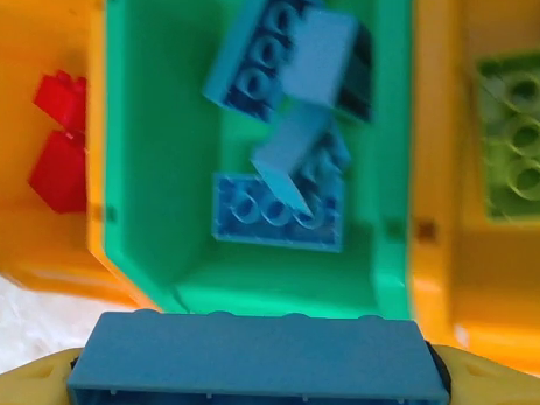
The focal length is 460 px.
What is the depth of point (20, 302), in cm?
33.8
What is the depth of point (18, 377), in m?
0.08
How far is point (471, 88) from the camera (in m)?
0.19
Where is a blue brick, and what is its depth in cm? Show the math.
Position in the image: (327, 74)
Edge pixels: (323, 105), (352, 15)
Apparent span = √((352 − 323)² + (105 − 15)²) = 95 px
Physical span ≈ 3.3 cm
Depth = focal length × physical span / apparent span = 460 × 3.3 / 95 = 16.0 cm
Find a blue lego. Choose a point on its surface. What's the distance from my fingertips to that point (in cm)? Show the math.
Where the fingertips would meet: pixel (258, 375), depth ≈ 9.3 cm
Blue lego: pixel (221, 395), depth ≈ 7.6 cm
Forward = object depth − fingertip depth = 7.6 − 9.3 = -1.7 cm
Right of the fingertips ≈ -0.6 cm
Down from the fingertips ≈ -0.3 cm
Total distance = √(forward² + right² + down²) = √((-1.7)² + (-0.6)² + (-0.3)²) = 1.8 cm
